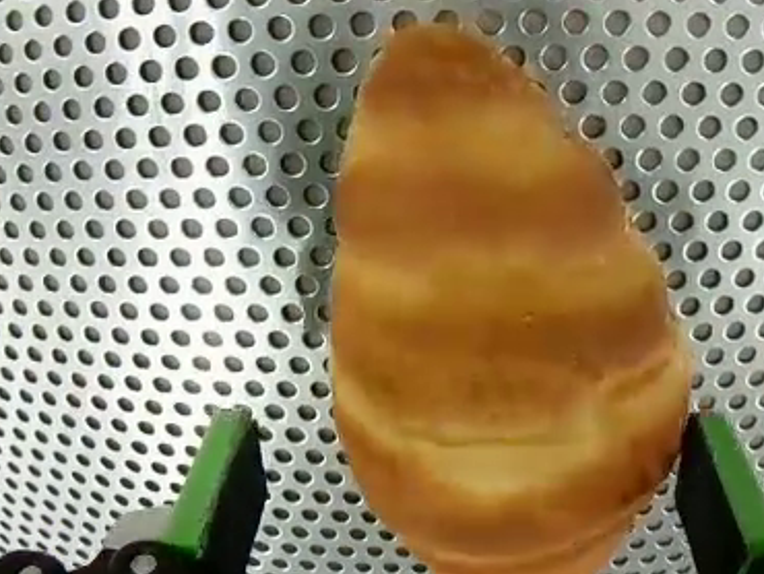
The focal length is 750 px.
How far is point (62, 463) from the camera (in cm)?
18.5
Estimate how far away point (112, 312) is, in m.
0.164
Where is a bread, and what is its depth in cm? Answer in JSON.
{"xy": [513, 356], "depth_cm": 11.6}
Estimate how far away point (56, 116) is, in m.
0.145
